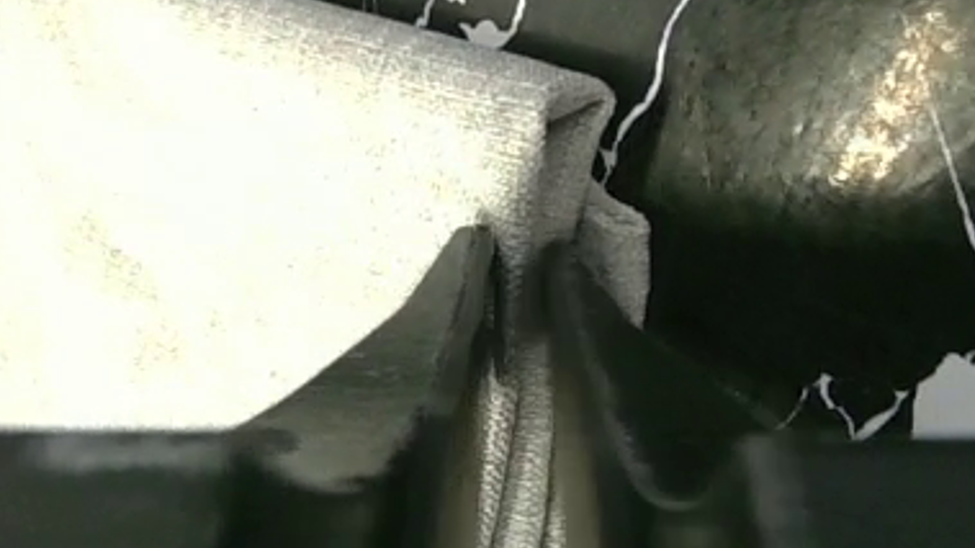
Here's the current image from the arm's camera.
What's the sideways correction so the jaws line up with the cloth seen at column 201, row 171 in meters?

Left by 0.061 meters.

tcp to the cloth along the approach axis, how far
[meters]

Roughly 0.039 meters.

